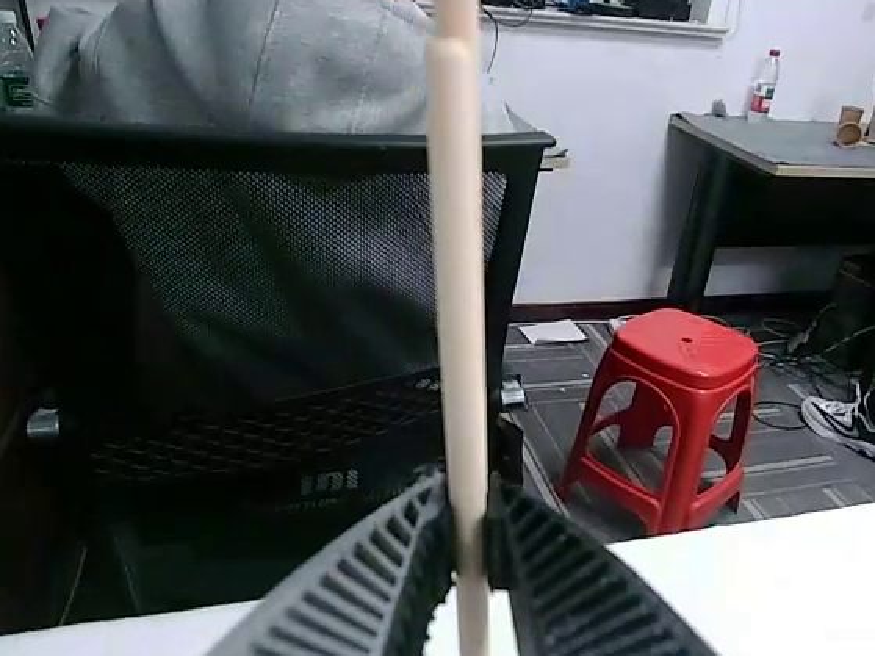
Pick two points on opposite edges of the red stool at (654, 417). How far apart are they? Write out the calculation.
True span ~ 38.1 cm
Opposite edges: (587, 394), (744, 448)
Span in the image = sqrt((744 - 587)**2 + (448 - 394)**2) = 166 px
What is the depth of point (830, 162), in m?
1.887
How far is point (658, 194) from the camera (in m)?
2.378
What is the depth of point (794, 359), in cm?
234.3
